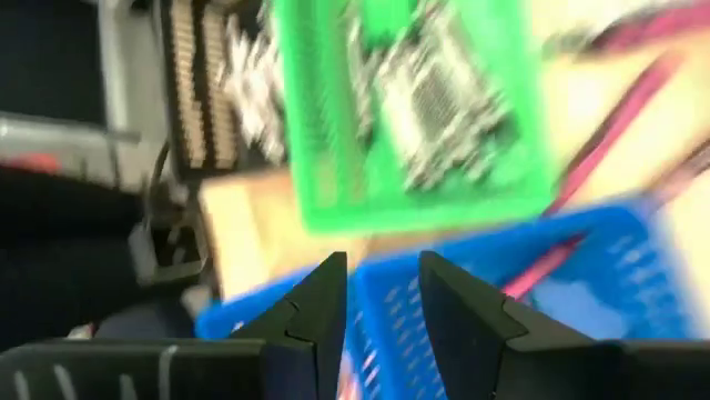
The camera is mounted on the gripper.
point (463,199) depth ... 18.1 centimetres
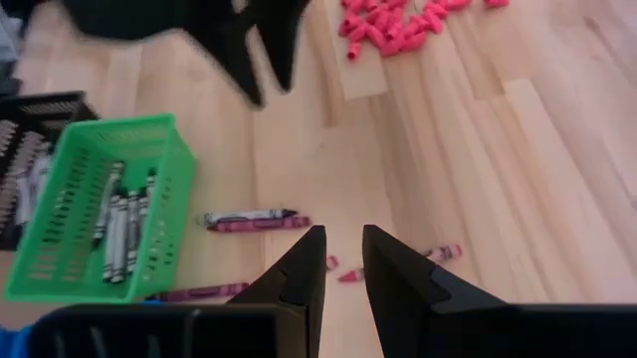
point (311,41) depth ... 34.5 centimetres
